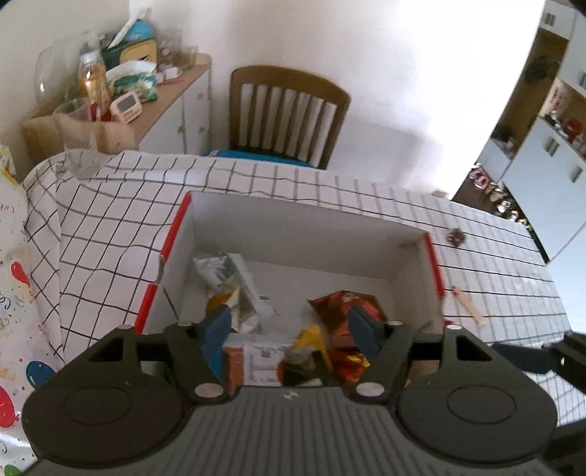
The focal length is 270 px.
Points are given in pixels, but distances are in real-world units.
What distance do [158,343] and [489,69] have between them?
1.292 metres

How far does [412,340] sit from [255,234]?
0.237 meters

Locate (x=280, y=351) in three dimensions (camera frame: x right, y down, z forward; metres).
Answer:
(-0.008, 0.097, 0.234)

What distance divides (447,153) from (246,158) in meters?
0.896

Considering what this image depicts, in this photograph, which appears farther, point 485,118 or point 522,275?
point 485,118

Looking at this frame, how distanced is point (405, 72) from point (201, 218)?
957 millimetres

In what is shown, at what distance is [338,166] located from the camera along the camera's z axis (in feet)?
3.833

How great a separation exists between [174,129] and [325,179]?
444mm

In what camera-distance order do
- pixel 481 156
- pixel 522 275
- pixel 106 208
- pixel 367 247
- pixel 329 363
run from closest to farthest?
pixel 329 363
pixel 367 247
pixel 106 208
pixel 522 275
pixel 481 156

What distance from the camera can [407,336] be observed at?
8.8 cm

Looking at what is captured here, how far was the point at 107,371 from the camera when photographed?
0.056 meters

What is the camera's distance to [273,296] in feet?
1.034

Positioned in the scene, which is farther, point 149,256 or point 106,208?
point 106,208

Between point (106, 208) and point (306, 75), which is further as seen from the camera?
point (306, 75)

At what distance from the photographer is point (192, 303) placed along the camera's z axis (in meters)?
0.291

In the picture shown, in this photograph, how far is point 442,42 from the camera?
0.680m

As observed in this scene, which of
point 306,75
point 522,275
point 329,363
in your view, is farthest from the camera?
point 306,75

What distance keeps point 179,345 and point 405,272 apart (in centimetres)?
29.5

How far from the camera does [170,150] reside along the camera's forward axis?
0.637 m

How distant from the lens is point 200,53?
0.771 metres

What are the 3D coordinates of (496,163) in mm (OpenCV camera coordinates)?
(2001, -776, 2021)

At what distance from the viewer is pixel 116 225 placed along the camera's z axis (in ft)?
1.112

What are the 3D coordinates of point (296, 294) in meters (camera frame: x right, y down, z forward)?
(0.007, 0.060, 0.321)
